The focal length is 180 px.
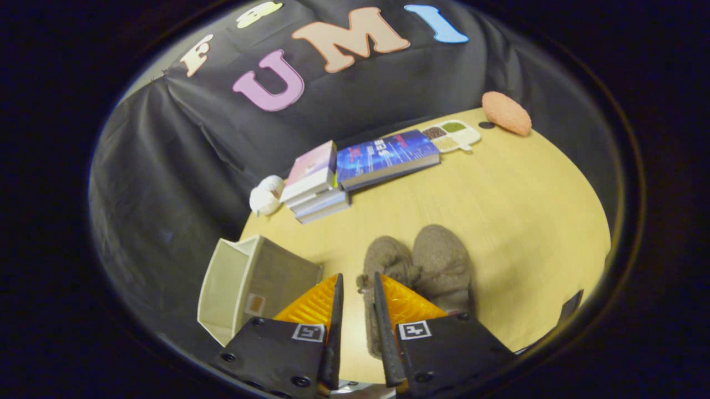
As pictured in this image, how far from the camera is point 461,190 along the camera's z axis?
330 millimetres

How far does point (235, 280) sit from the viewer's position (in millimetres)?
327

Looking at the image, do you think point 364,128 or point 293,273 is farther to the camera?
point 364,128

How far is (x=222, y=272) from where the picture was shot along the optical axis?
30.5 centimetres

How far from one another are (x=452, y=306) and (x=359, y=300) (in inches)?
6.94

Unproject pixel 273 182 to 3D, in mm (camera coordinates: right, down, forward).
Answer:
(-337, -110, 648)

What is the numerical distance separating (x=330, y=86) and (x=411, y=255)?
2.308 feet

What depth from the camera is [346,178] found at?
42.8cm

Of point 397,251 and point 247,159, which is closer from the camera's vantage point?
point 397,251

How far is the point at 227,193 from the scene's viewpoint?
2.547 feet

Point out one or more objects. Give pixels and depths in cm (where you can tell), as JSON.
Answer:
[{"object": "tray", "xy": [455, 136], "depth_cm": 43.1}, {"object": "table", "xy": [527, 221]}, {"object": "sponge", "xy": [506, 113]}]

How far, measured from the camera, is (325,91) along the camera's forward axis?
0.56 meters

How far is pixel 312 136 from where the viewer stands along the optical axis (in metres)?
0.74

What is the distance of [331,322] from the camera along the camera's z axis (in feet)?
0.25

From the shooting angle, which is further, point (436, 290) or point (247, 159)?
point (247, 159)

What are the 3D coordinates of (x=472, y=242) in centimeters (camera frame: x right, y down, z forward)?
(18.9, 6.9, 25.7)

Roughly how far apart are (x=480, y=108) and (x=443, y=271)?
747mm

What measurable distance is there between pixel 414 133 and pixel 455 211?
1.036 feet
